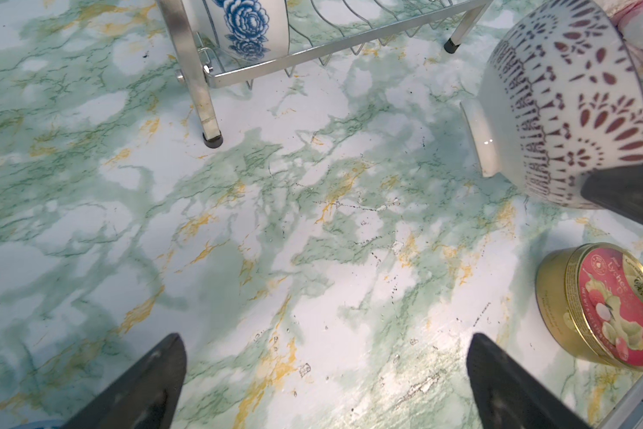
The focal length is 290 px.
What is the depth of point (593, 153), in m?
0.13
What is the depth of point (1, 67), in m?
0.24
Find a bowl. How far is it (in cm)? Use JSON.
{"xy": [558, 116], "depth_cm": 13.2}
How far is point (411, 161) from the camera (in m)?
0.30
